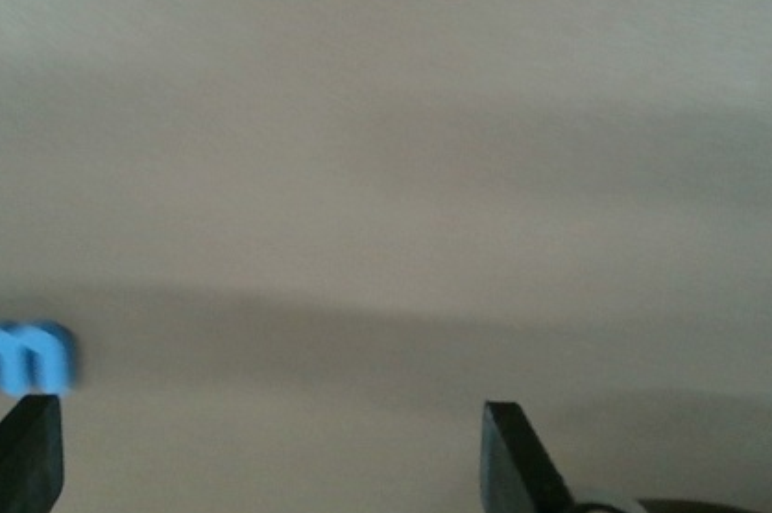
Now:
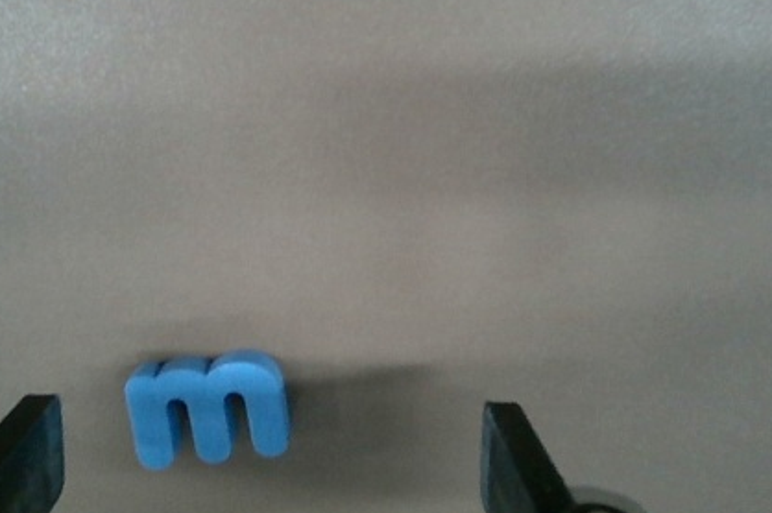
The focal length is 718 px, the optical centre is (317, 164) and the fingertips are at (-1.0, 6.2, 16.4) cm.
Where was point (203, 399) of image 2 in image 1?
[9, 352]
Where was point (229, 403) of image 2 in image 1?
[27, 356]
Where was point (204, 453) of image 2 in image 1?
[6, 388]
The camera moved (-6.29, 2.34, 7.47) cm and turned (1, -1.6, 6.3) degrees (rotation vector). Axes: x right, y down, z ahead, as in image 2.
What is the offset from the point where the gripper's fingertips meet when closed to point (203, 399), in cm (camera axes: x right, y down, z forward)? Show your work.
Same point in image 1: (9, 352)
Lens distortion: small
Without the rotation = (9, 352) rotated by (-1, 1.6, -6.3) degrees = (54, 395)
Parallax in x = 54 - 203 = -149 px
Pixels from centre = 54 - 317 = -263 px
Depth = (focal length * move right - pixels from centre * move ahead) / parallax = (718 * (-6.29) - (-263) * 7.47) / (-149) = (-4516.22 - (-1964.61)) / (-149) = -2551.61 / (-149) = 17.1 cm
Right of the camera = (x - centre x) * depth / focal length = (203 - 317) * 17.1 / 718 = -2.7 cm
Down from the camera = (y - centre y) * depth / focal length = (399 - 164) * 17.1 / 718 = 5.6 cm
From the fingertips = (right, down, depth) - fingertips = (-2.7, 5.6, 17.1) - (-1.0, 6.2, 16.4) = (-1.7, -0.6, 0.7) cm
Would closing now pinch that exact spot? maybe
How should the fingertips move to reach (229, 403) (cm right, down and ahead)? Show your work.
Same point in image 1: (27, 356)
Lens distortion: small
Without the rotation = (27, 356) rotated by (-1, 1.6, -6.3) degrees = (72, 397)
Parallax in x = 72 - 229 = -157 px
Pixels from centre = 72 - 317 = -245 px
Depth = (focal length * move right - pixels from centre * move ahead) / parallax = (718 * (-6.29) - (-245) * 7.47) / (-157) = (-4516.22 - (-1830.15)) / (-157) = -2686.07 / (-157) = 17.1 cm
Right of the camera = (x - centre x) * depth / focal length = (229 - 317) * 17.1 / 718 = -2.1 cm
Down from the camera = (y - centre y) * depth / focal length = (403 - 164) * 17.1 / 718 = 5.7 cm
From the fingertips = (right, down, depth) - fingertips = (-2.1, 5.7, 17.1) - (-1.0, 6.2, 16.4) = (-1.1, -0.5, 0.7) cm
Would closing now pinch that exact spot? maybe
